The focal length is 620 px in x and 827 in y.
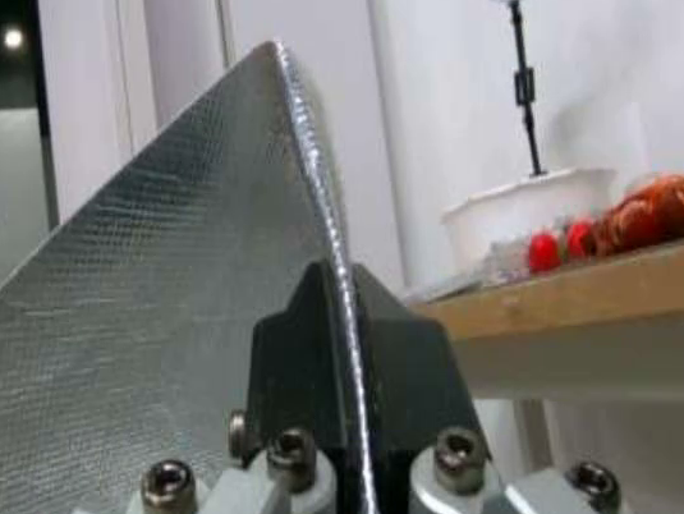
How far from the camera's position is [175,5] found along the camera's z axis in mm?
1456

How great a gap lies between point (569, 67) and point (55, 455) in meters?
1.12

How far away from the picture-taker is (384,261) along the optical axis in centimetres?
157.2

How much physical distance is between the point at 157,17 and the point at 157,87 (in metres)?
0.13

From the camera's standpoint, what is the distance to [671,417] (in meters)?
1.03

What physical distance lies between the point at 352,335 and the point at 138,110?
3.976 feet

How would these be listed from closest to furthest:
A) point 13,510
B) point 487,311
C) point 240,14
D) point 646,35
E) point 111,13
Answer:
point 13,510 → point 487,311 → point 646,35 → point 111,13 → point 240,14

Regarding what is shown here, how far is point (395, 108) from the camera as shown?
5.242ft

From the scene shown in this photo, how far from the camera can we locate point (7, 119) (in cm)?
478.0

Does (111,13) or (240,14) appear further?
(240,14)

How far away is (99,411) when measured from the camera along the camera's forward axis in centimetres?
16.6

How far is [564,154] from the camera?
3.799 ft

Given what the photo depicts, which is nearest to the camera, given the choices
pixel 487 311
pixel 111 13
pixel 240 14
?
pixel 487 311

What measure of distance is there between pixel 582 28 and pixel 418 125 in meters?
0.48

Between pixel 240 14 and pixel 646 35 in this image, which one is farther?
pixel 240 14

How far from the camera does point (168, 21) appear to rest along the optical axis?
1.45m

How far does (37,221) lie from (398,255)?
4.04 metres

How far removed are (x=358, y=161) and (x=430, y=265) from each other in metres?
0.26

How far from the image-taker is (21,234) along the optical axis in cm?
468.6

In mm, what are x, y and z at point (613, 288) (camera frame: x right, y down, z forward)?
(129, 12, 310)

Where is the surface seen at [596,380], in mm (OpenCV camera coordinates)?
(168, 62, 429)

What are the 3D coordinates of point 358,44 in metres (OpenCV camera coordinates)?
(0.038, -0.405, 1.609)
